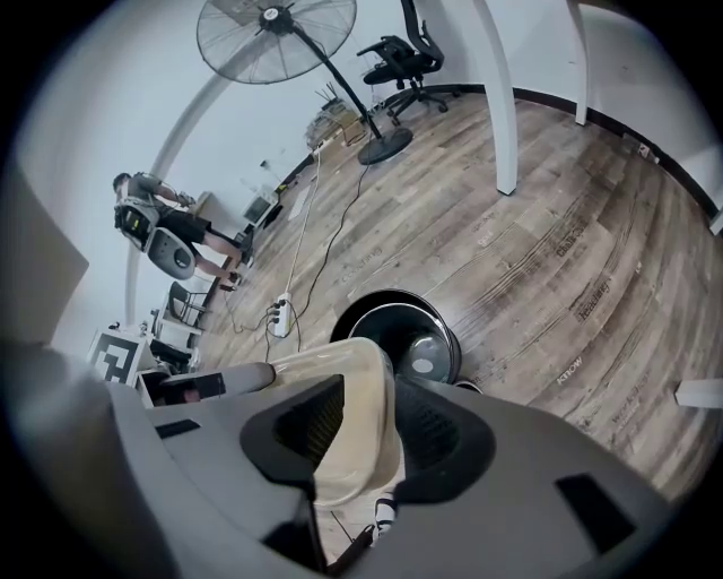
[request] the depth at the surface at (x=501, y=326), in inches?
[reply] 15.2 inches
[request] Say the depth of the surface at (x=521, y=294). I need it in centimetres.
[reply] 37.7 centimetres
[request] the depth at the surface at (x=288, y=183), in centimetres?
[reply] 190.2 centimetres
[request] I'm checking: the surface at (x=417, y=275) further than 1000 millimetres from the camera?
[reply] no
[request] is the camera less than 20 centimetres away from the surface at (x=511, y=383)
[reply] no
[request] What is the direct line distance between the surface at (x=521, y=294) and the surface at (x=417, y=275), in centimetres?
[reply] 32.0 centimetres
